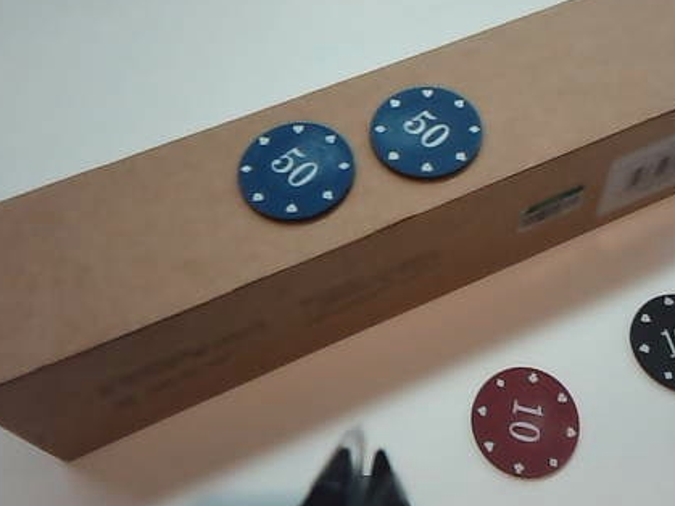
Input: The red chip or the box at (x=120, y=294): which is more compact in the real world?
Output: red chip
Input: The red chip doesn't move. Which way, right or left, does the box at (x=120, y=294) need to travel in the image to reach it?
Output: right
Input: Where is the box at (x=120, y=294) vertically in the frame compared to the red chip, up or down?
Output: up
